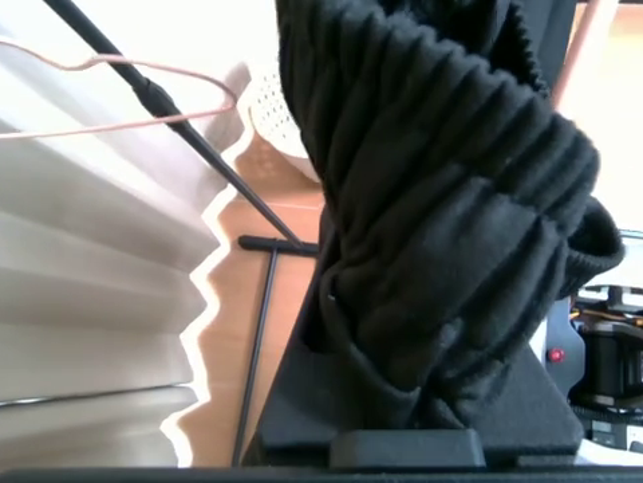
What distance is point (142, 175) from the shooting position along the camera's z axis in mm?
1145

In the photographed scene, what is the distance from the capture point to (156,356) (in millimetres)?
1176

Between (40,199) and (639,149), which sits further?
(639,149)

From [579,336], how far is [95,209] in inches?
42.64

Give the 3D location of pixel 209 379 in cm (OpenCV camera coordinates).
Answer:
(-33.6, 41.6, 135.6)

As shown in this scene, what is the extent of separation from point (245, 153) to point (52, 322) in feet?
2.800

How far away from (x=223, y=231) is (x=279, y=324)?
370mm

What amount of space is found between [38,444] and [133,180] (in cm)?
57.7

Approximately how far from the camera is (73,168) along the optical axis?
87.3 cm

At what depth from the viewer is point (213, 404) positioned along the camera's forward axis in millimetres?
1331

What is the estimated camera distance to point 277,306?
1368 millimetres

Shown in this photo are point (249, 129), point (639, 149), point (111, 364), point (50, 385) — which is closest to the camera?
point (50, 385)

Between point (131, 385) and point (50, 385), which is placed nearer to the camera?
point (50, 385)

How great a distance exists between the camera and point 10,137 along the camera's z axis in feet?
2.314

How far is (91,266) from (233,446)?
0.670m

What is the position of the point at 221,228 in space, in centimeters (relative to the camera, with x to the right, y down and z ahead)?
(-32.8, -4.3, 149.0)

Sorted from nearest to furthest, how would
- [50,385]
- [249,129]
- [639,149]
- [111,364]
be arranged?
[50,385] < [111,364] < [639,149] < [249,129]

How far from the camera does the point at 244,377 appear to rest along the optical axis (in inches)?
52.46

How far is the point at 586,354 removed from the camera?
92.9 cm

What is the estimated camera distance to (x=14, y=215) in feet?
2.598

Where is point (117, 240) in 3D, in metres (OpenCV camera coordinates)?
(-0.470, -0.002, 1.052)

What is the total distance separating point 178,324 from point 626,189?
4.504 ft

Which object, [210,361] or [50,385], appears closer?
[50,385]
